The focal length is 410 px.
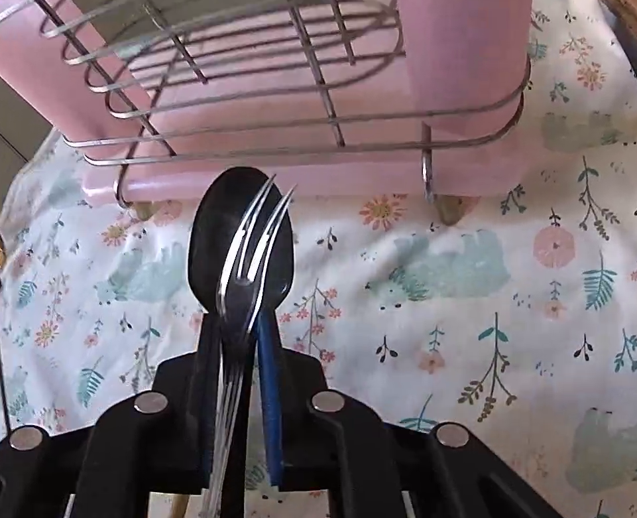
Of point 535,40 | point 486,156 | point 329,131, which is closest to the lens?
point 486,156

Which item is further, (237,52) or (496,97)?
(237,52)

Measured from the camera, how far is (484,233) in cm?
19.0

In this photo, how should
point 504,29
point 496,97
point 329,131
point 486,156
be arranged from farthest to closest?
point 329,131, point 486,156, point 496,97, point 504,29

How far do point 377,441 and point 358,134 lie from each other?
146 millimetres

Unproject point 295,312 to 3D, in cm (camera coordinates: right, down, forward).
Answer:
(-1.1, 2.5, 19.4)

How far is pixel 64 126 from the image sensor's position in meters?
0.199

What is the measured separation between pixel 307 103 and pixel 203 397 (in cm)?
16.1

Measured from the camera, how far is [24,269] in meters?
0.256

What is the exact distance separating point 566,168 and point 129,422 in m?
0.220

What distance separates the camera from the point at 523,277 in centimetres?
17.4

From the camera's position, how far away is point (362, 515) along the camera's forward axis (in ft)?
0.182

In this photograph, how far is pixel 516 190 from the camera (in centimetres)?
19.3

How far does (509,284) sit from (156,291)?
18.6 cm

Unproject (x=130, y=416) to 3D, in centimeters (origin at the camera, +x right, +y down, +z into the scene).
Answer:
(-3.6, 3.3, 7.2)

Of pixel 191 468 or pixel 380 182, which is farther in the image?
pixel 380 182

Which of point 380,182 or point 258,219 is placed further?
point 380,182

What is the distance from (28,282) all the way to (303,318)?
0.213 m

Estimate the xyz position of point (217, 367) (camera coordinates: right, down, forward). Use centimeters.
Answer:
(-2.5, 2.8, 9.8)

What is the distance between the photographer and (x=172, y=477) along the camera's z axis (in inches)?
2.66

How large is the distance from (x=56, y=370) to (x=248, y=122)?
0.192 m

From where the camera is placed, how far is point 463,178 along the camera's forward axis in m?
0.171

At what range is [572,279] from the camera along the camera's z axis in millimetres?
166
